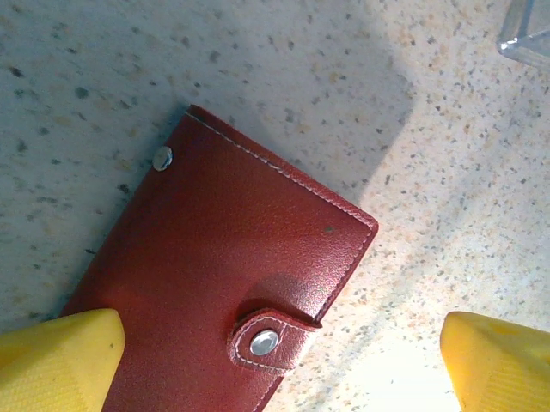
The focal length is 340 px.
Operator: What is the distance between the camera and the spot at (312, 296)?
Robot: 108 millimeters
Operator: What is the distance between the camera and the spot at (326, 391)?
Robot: 172 millimeters
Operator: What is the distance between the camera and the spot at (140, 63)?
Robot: 85 millimeters
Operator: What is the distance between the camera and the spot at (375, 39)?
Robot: 112 millimeters
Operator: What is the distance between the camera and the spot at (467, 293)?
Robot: 202 millimeters
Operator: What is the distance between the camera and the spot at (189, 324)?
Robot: 97 millimeters
